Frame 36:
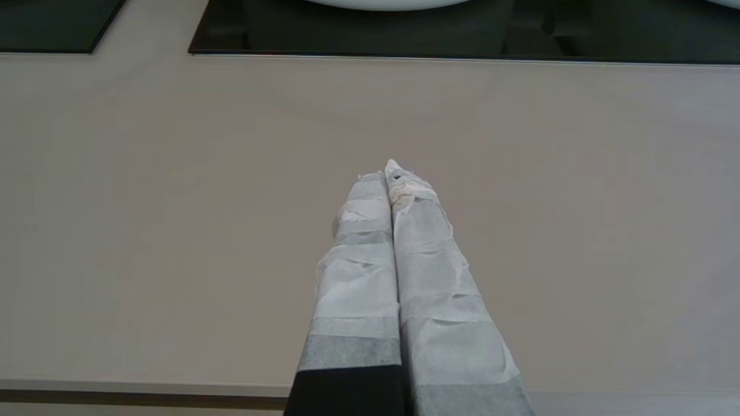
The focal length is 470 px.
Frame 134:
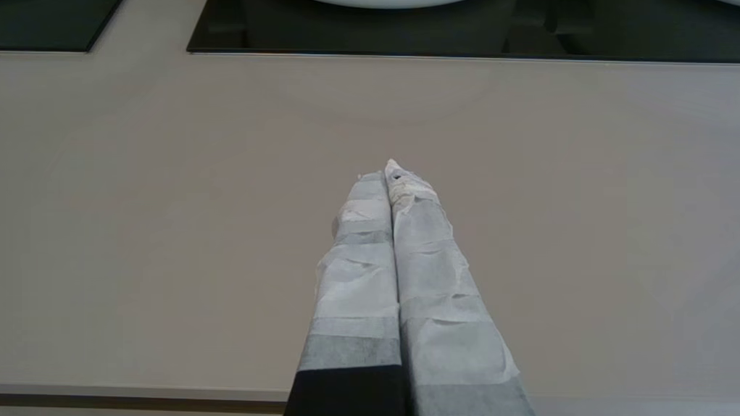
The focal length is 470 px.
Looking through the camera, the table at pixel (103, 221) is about 0.262 m away.
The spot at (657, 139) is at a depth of 0.309 m.
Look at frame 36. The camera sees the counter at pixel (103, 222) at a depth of 0.264 m.
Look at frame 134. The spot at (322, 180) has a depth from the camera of 0.283 m.
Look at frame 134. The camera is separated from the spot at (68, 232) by 0.257 m.
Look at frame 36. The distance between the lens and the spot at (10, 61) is 0.356 m.
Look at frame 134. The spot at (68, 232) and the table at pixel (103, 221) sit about 0.019 m from each other.
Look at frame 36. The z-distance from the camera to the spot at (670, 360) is 0.222 m.
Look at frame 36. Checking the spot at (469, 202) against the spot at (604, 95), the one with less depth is the spot at (469, 202).
